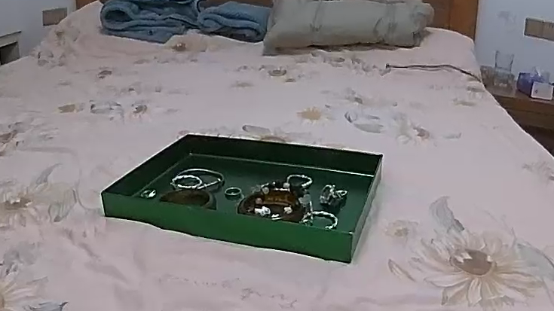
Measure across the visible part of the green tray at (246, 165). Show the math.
Physical span ≈ 31.0 cm
Opposite edges: (131, 170), (369, 209)
Span in pixels = √((369 - 131)² + (209 - 170)²) = 241 px
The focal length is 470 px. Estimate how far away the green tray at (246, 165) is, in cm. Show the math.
Depth = focal length · physical span / span in pixels = 470 · 31.0 / 241 = 60.5 cm
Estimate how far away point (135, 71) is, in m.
1.292
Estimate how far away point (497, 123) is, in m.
0.928
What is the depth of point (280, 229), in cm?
46.1
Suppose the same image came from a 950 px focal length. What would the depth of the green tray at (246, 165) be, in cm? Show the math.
Depth = focal length · physical span / span in pixels = 950 · 31.0 / 241 = 122.2 cm
